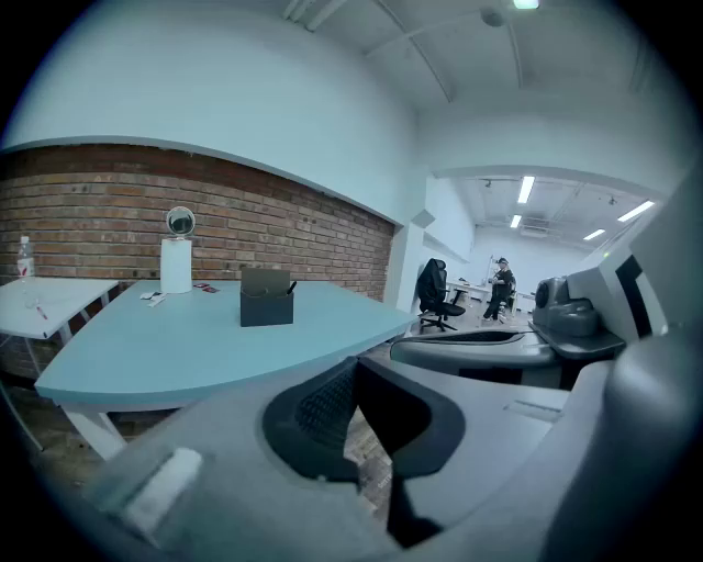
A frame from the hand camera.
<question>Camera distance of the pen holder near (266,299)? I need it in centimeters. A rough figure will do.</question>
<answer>44 cm.</answer>
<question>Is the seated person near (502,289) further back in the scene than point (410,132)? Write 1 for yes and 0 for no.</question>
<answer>1</answer>
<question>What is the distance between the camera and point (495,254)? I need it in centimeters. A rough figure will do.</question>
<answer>430 cm.</answer>
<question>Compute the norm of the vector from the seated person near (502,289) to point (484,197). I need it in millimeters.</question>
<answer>2350 mm.</answer>
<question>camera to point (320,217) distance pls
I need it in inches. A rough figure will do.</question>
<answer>45 in.</answer>
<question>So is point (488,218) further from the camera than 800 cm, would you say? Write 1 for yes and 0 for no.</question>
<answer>0</answer>
